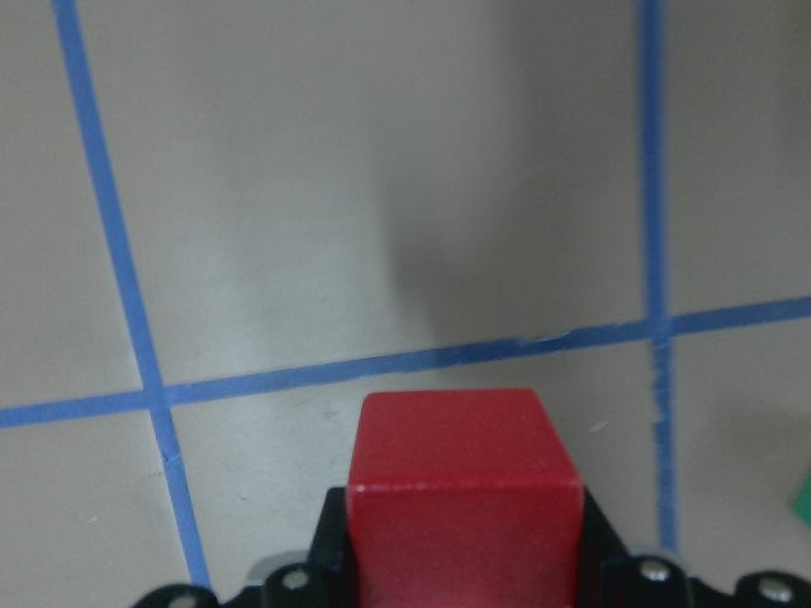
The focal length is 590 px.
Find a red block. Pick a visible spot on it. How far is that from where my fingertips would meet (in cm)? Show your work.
Where the fingertips would meet: pixel (454, 516), depth: about 16.0 cm
Red block: pixel (465, 493), depth: about 13.0 cm
Ahead = object depth - fingertip depth = 13.0 - 16.0 = -3.0 cm
Right of the fingertips: about 0.0 cm
Down from the fingertips: about -1.6 cm
Distance = sqrt(ahead^2 + right^2 + down^2) = sqrt((-3.0)^2 + 0.0^2 + (-1.6)^2) = 3.4 cm
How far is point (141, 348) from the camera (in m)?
0.291
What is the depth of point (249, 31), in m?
0.268
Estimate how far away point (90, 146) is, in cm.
27.5
